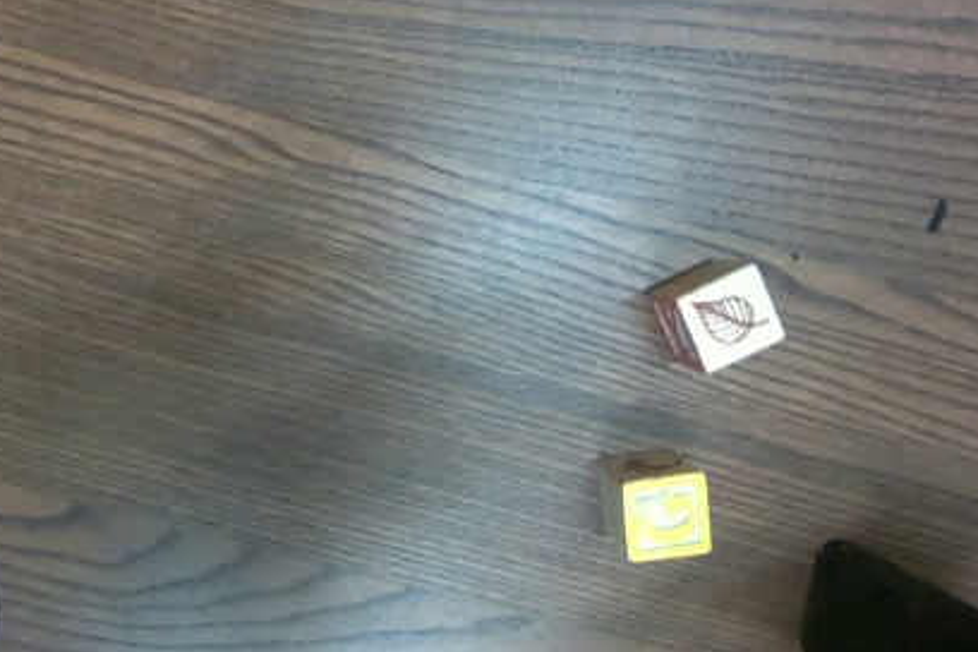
From the end effector fingertips to the block at (713, 308) it is 21 cm.
